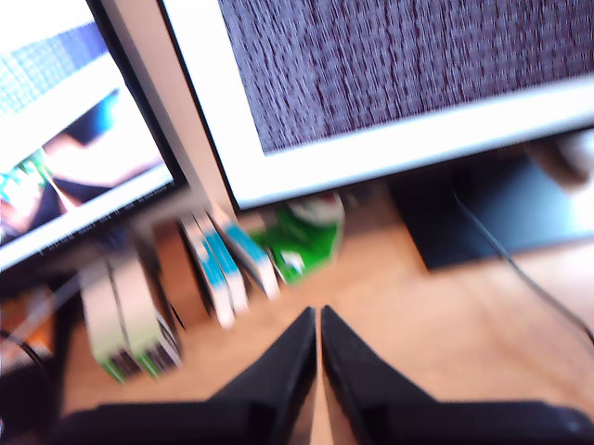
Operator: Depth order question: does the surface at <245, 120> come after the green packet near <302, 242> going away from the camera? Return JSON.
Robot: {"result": false}
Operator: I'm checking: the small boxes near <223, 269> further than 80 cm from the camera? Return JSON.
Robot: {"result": false}
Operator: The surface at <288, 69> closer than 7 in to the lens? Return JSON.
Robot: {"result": false}
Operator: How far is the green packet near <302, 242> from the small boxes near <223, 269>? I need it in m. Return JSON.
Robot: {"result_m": 0.114}
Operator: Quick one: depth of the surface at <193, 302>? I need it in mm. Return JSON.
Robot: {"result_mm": 444}
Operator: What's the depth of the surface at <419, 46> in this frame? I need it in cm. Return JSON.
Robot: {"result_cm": 34.8}
